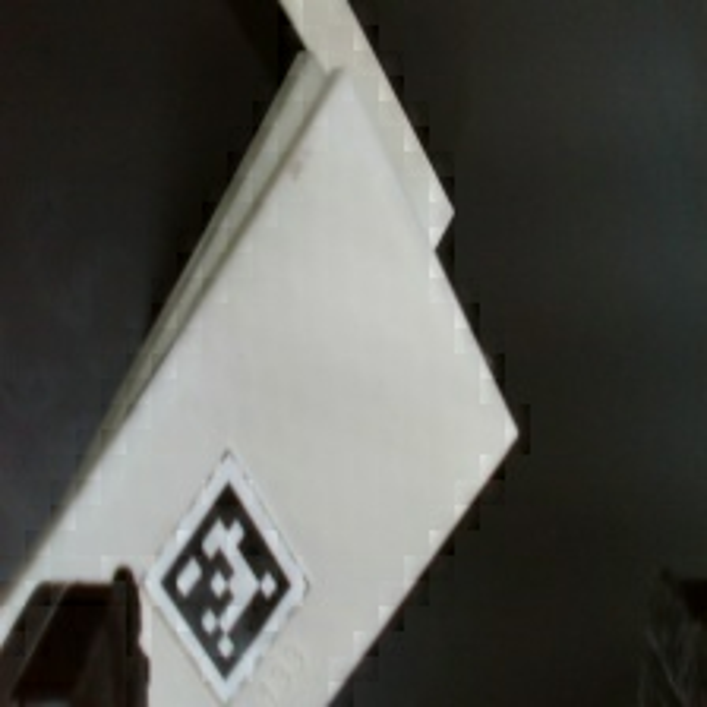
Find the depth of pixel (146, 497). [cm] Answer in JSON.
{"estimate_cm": 10.2}
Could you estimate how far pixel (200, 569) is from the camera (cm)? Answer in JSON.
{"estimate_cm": 10.6}
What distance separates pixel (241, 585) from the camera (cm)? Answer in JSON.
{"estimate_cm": 10.7}
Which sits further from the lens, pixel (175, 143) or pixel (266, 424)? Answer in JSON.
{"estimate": "pixel (175, 143)"}
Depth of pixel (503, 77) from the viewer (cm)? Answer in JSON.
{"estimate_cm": 26.4}
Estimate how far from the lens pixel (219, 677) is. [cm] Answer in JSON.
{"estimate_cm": 11.0}
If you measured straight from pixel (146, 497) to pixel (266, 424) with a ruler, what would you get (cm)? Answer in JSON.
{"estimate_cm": 2.6}
